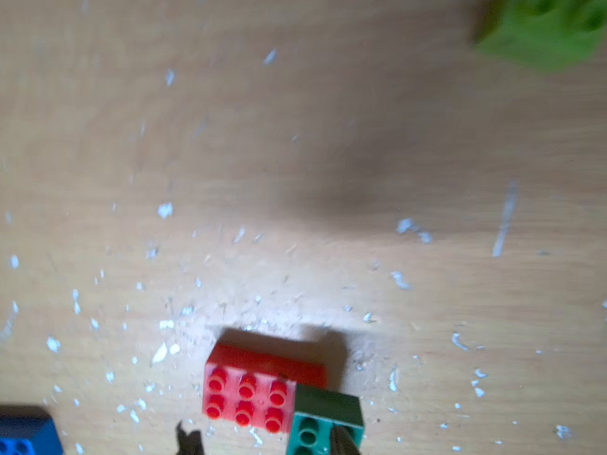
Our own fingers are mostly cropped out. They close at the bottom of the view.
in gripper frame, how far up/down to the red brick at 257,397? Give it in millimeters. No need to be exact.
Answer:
down 37
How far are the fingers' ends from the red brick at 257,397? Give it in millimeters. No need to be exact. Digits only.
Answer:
64
